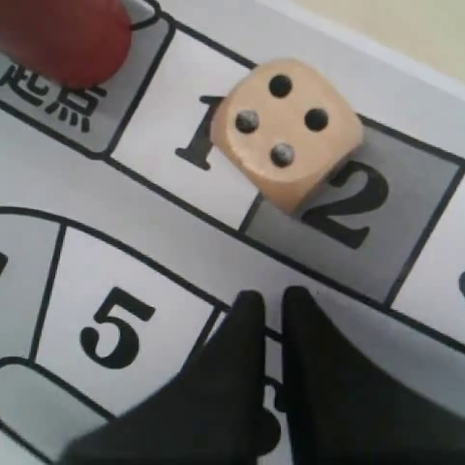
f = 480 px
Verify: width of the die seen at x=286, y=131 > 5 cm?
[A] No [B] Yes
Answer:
[A]
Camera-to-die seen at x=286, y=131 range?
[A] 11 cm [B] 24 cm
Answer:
[A]
